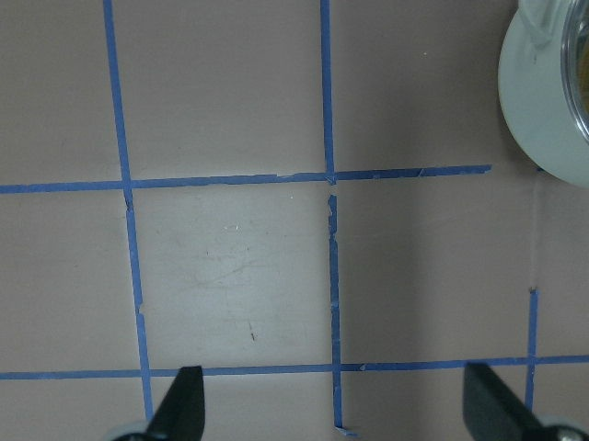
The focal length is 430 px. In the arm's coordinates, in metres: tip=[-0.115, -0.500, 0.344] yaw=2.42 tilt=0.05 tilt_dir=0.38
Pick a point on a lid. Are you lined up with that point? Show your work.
Lid: at (575, 37)
Spot straight below the gripper: (314, 225)
Gap right in the image: about 0.213 m
Gap up in the image: about 0.178 m
Image right, in the arm's axes = (cos(yaw), sin(yaw)) = (cos(2.42), sin(2.42)) = (-0.751, 0.661)
Image up, in the arm's axes = (-sin(yaw), cos(yaw)) = (-0.661, -0.751)
Move = gap right * image right + gap up * image up = 0.213 * (-0.751, 0.661) + 0.178 * (-0.661, -0.751) = (-0.278, 0.007) m
New position = tip + move = (-0.115, -0.500) + (-0.278, 0.007) = (-0.393, -0.493) m
Distance to move = sqrt((-0.278)^2 + 0.007^2) = 0.278 m
Lined up (within 0.02 m)? 0.278 >= 0.02, so no
